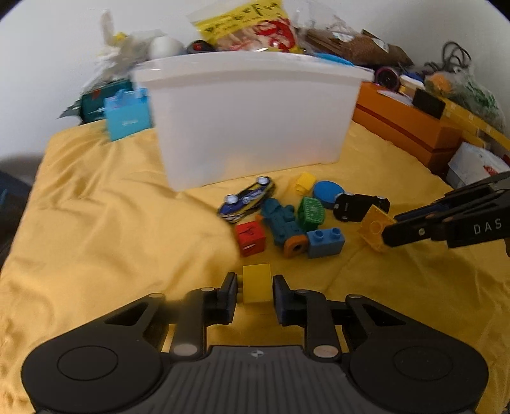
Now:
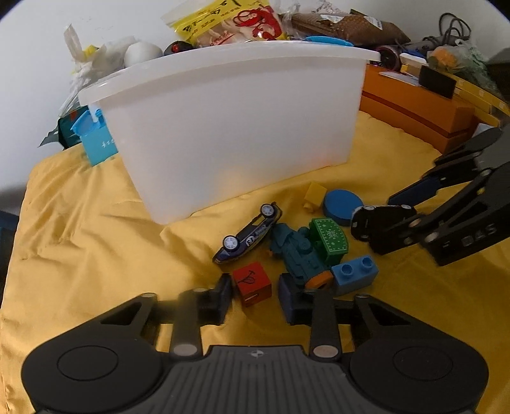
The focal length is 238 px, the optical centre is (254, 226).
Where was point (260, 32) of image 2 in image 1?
[275, 42]
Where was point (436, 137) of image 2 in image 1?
[421, 151]
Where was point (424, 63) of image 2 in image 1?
[421, 86]
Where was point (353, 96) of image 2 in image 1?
[347, 108]
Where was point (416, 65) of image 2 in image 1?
[412, 87]
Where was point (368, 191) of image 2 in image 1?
[351, 186]
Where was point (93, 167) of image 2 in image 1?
[112, 142]
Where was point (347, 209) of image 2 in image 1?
[331, 194]
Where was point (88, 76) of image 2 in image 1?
[115, 60]
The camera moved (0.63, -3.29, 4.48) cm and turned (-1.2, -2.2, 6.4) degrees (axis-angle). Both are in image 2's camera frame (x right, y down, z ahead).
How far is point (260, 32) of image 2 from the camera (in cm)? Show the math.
Match in image 1: (275, 42)
Lens distortion: too large to triangulate
Estimated depth: about 41.0 cm
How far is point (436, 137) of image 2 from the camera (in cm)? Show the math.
Match in image 1: (421, 151)
Lens distortion: too large to triangulate
Estimated depth: about 27.4 cm
